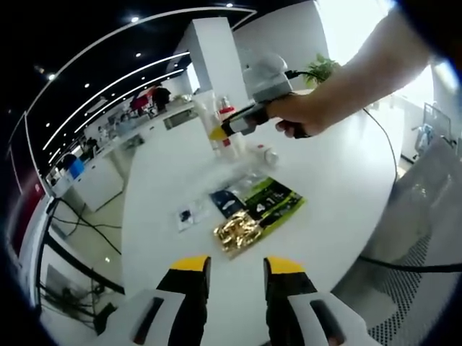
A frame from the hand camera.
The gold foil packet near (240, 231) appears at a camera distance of 21.9 centimetres.
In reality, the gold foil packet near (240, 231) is 6.1 centimetres wide.
